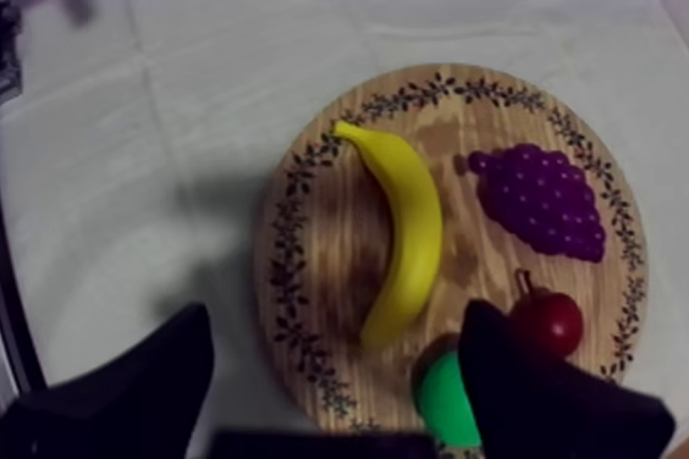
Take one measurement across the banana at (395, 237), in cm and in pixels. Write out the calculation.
True size ~ 12.6 cm
Edges: (382, 131), (407, 326)
Size in pixels = sqrt((407 - 382)**2 + (326 - 131)**2) = 197 px
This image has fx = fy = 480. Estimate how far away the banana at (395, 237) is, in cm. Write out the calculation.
Depth = focal length * true size / size in pixels = 480 * 12.6 / 197 = 30.7 cm
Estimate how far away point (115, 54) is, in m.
0.310
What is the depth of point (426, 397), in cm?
27.1
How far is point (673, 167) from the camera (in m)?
0.371
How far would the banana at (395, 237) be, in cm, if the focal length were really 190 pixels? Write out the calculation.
Depth = focal length * true size / size in pixels = 190 * 12.6 / 197 = 12.2 cm
